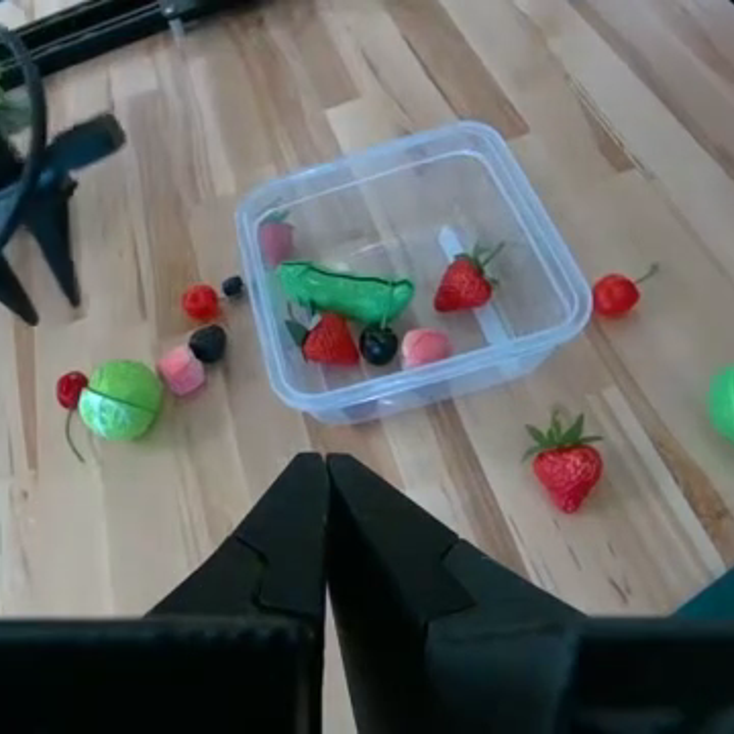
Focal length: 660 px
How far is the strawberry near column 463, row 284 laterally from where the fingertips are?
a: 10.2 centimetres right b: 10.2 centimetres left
a
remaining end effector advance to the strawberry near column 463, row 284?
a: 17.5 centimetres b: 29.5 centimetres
b
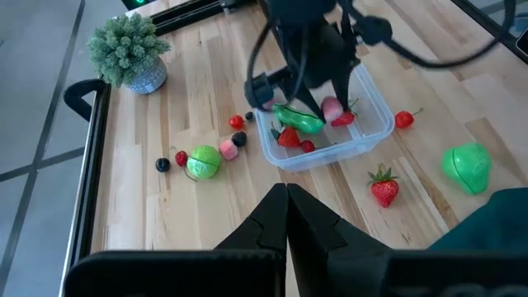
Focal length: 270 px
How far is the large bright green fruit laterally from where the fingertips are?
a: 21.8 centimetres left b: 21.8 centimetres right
b
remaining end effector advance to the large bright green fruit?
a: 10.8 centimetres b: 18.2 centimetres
b
